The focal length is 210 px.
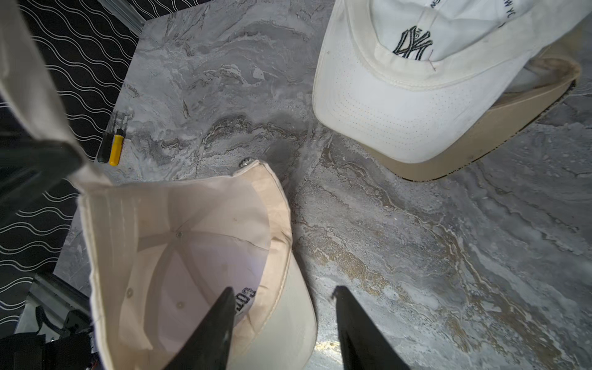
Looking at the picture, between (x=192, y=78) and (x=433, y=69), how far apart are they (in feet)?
1.544

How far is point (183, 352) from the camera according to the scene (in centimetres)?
6.1

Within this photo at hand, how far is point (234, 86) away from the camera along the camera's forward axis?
0.425m

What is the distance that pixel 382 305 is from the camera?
247 millimetres

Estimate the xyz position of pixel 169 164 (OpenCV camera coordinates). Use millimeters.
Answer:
(-251, -33, 441)

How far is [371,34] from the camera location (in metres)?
0.224

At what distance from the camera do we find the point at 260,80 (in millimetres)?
405

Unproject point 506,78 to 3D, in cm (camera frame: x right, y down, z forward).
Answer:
(18.8, -8.2, 17.6)

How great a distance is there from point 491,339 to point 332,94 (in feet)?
0.962

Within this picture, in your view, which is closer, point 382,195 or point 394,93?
point 394,93

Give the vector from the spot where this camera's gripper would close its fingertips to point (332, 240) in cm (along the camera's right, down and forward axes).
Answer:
(6.3, 2.6, 19.0)

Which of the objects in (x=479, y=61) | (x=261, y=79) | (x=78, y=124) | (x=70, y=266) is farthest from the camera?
(x=78, y=124)

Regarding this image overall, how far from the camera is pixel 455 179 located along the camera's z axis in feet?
0.827

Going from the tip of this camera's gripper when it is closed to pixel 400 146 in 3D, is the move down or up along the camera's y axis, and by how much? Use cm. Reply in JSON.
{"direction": "up", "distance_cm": 9.1}

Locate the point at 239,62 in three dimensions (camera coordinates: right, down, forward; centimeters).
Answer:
(-10.1, -23.4, 43.8)

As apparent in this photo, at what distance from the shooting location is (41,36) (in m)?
0.497

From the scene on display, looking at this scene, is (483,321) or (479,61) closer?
(479,61)

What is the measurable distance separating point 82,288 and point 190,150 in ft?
1.227

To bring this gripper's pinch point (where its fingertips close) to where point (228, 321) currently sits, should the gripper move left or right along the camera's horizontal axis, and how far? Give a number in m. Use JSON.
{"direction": "left", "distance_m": 0.024}

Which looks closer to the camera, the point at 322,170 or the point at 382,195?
the point at 382,195

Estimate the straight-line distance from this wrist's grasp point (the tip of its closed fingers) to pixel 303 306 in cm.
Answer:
19.8

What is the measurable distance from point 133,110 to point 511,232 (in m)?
0.751

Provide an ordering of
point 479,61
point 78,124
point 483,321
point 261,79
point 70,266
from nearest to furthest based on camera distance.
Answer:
point 479,61
point 483,321
point 261,79
point 70,266
point 78,124

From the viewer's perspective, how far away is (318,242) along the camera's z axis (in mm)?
292

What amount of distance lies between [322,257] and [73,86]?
75.5 centimetres

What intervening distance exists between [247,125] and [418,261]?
0.328m

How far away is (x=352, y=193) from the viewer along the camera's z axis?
29.2cm
